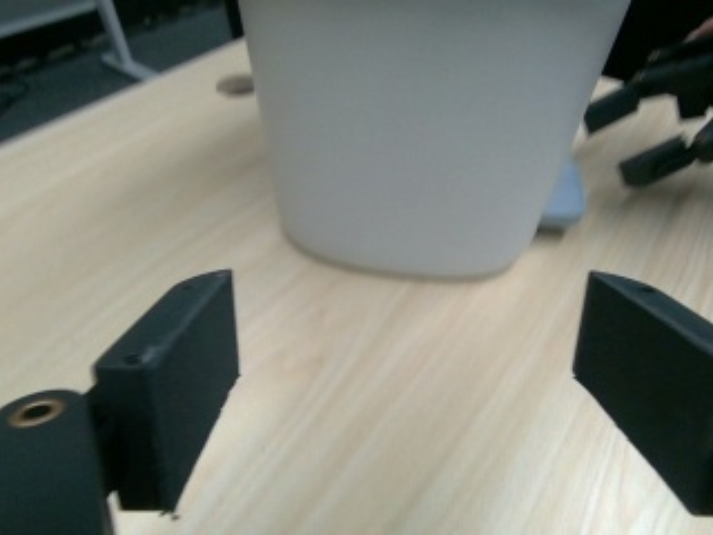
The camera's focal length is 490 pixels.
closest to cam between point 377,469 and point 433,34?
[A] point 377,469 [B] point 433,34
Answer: B
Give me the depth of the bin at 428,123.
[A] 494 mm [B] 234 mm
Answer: B
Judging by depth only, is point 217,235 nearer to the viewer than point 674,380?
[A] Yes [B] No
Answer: B
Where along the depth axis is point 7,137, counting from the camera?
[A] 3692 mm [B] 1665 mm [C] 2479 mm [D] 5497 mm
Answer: B
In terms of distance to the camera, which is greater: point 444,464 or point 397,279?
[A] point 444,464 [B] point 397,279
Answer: B
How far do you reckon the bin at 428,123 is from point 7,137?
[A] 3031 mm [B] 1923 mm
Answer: B
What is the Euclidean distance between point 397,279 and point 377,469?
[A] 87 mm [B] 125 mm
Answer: B
